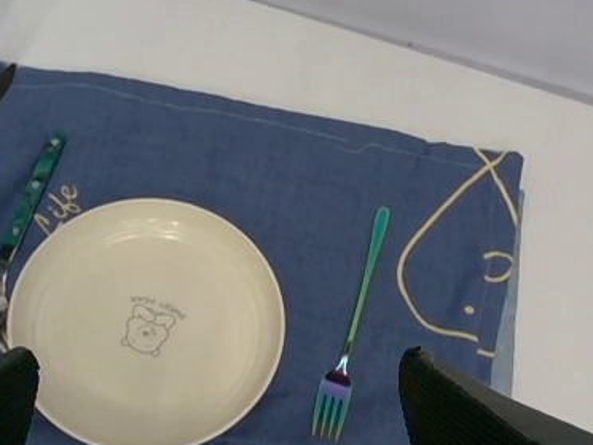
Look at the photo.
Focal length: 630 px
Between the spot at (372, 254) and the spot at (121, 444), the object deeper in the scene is the spot at (372, 254).
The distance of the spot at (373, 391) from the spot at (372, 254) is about 11.7 cm.
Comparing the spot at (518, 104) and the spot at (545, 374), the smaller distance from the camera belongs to the spot at (545, 374).
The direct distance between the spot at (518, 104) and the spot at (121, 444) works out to 49.5 cm.
